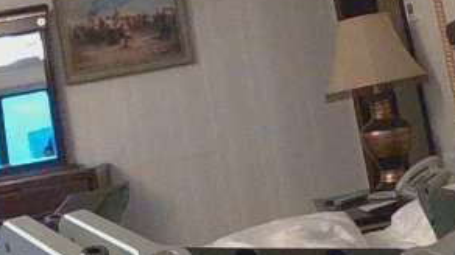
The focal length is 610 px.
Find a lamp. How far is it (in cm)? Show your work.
Location: (373, 58)
Endpoints: (366, 152), (386, 13)
Apparent size = √((386 - 366)² + (152 - 13)²) = 140 px
Physical size ≈ 58.0 cm
Distance = focal length · physical size / apparent size = 610 · 58.0 / 140 = 252.7 cm
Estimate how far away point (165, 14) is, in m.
3.763
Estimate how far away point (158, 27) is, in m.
3.749
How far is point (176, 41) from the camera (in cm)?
374.8
